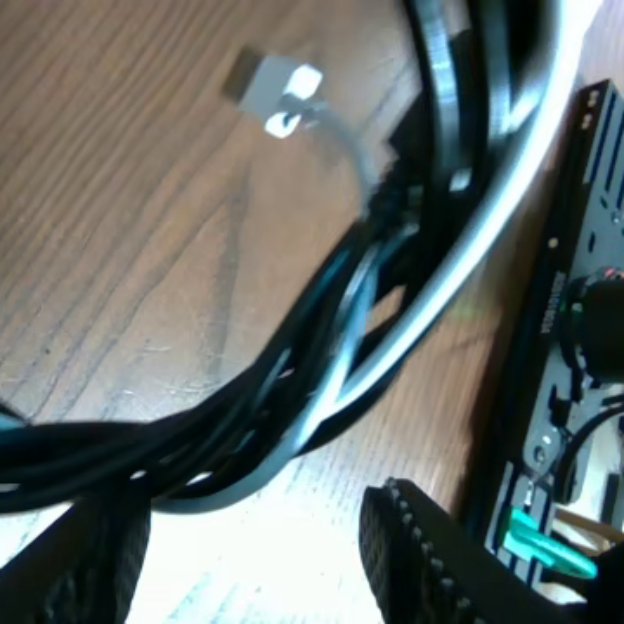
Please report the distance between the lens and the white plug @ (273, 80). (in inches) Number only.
10.0
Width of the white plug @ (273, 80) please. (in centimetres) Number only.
3.3
